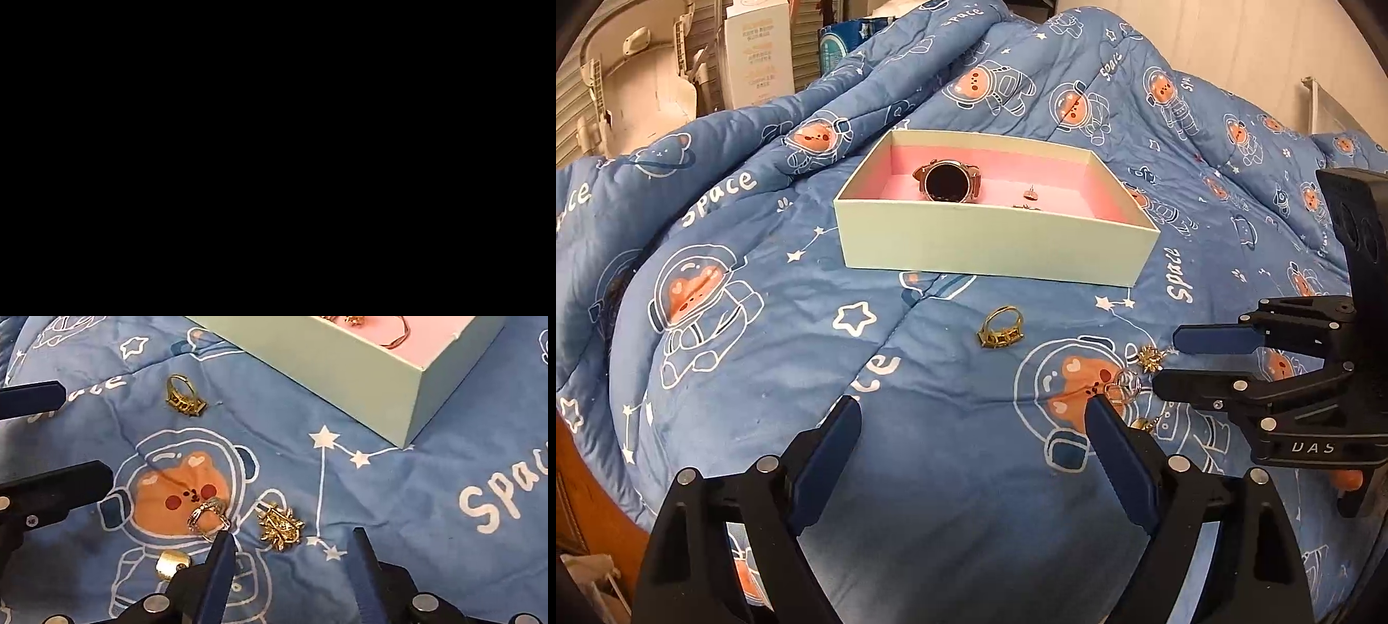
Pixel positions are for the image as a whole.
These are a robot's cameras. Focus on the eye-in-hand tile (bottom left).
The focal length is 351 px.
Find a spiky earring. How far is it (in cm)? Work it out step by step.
Pixel: (279, 526)
Edge pixels: (262, 529), (303, 522)
Span in pixels = √((303 - 262)² + (529 - 522)²) = 42 px
Physical span ≈ 1.7 cm
Depth = focal length · physical span / span in pixels = 351 · 1.7 / 42 = 14.2 cm
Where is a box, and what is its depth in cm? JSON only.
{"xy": [334, 349], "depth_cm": 14.3}
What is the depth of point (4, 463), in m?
0.161
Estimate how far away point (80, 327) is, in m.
0.233
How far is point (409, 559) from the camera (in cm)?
12.4
